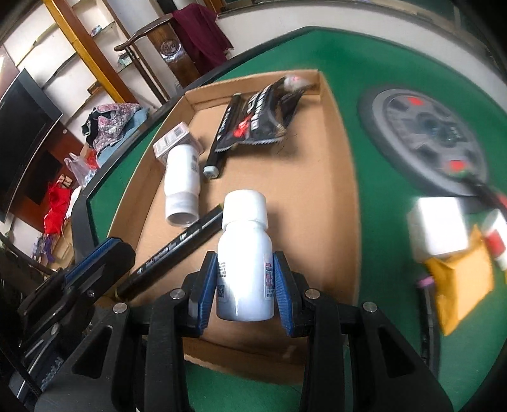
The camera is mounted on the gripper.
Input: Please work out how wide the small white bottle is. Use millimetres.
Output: 32
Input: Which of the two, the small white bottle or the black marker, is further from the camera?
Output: black marker
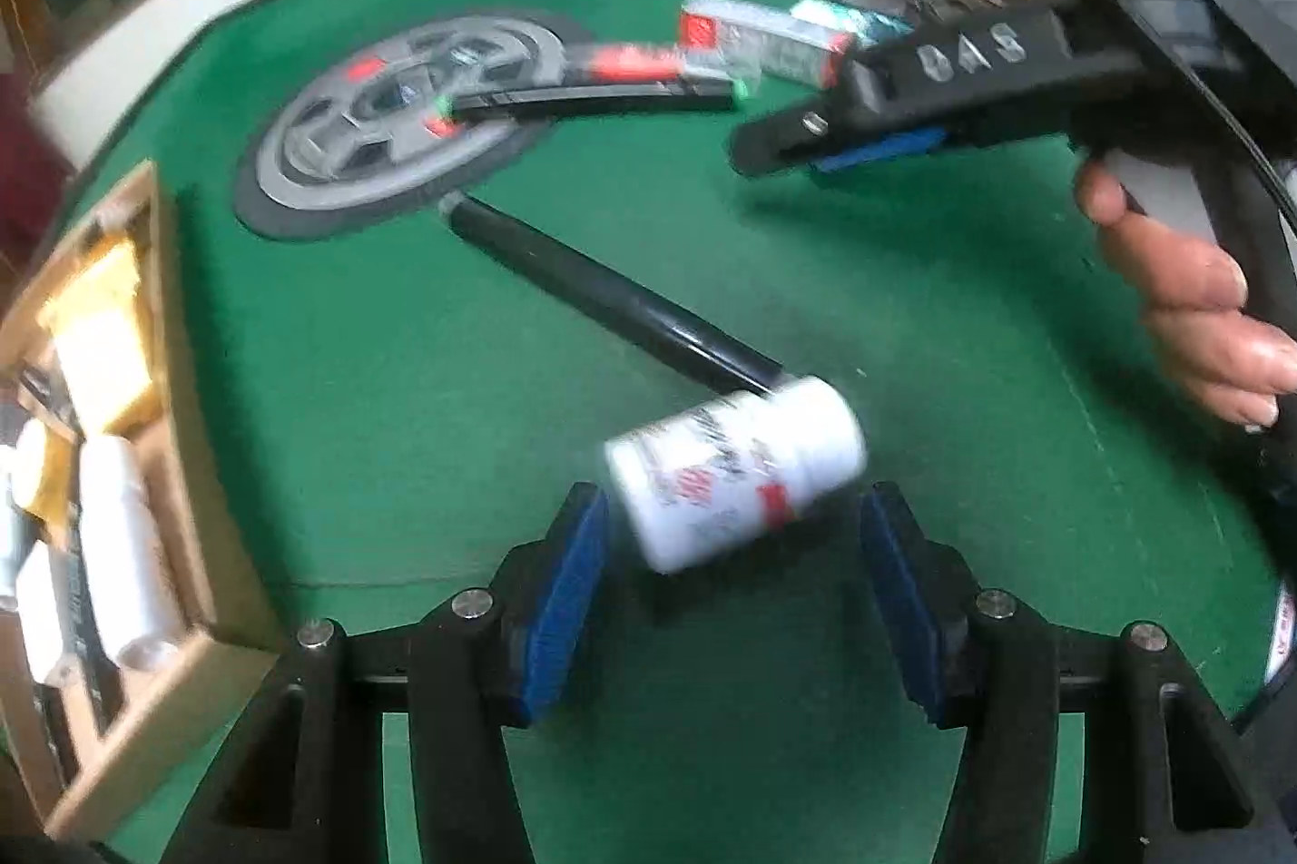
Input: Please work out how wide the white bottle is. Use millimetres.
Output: 34
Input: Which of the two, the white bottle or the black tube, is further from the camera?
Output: black tube
